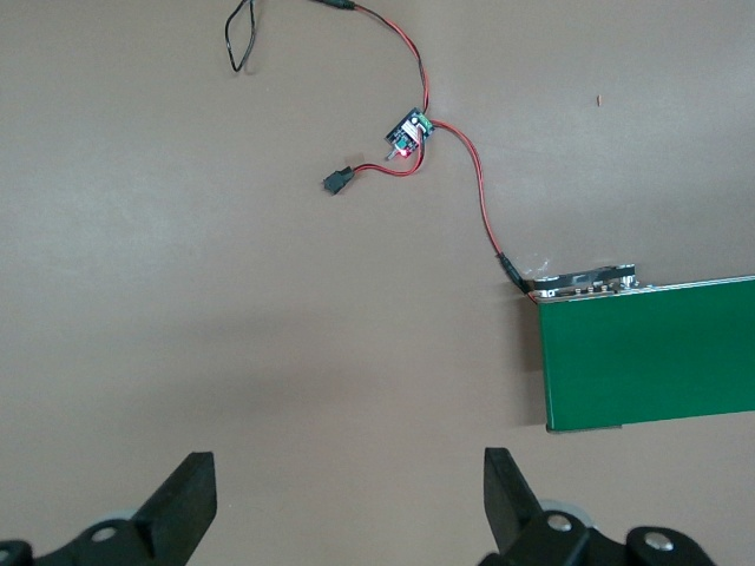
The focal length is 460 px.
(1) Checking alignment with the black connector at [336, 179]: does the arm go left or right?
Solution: left
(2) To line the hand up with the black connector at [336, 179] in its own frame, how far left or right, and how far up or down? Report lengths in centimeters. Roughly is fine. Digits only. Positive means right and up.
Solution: -4, 16
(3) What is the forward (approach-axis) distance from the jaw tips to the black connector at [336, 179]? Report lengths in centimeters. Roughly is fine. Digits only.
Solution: 40
